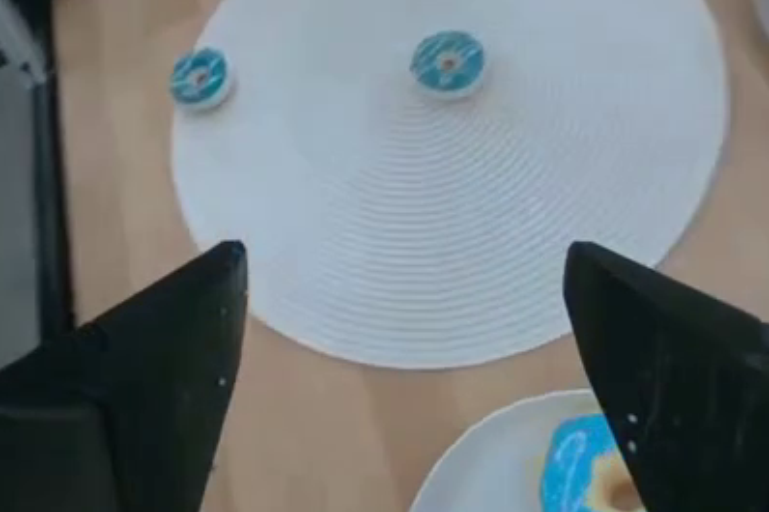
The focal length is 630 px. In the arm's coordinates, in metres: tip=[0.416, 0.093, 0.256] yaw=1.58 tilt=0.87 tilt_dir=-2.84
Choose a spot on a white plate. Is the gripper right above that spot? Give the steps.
White plate: pixel (482, 483)
Going straight down, the gripper lands at: (534, 413)
Offset right in the picture: about -0.031 m
Offset up in the picture: about -0.033 m
Picture right, in the arm's axes = (cos(yaw), sin(yaw)) = (cos(1.58), sin(1.58)) = (-0.009, 1.000)
Picture up, in the arm's axes = (-sin(yaw), cos(yaw)) = (-1.000, -0.009)
Move = offset right * picture right + offset up * picture up = -0.031 * (-0.009, 1.000) + (-0.033) * (-1.000, -0.009) = (0.033, -0.031) m
New position = tip + move = (0.416, 0.093) + (0.033, -0.031) = (0.449, 0.062) m
Length of the move = sqrt(0.033^2 + (-0.031)^2) = 0.045 m
Lined up (within 0.02 m)? 0.045 >= 0.02, so no
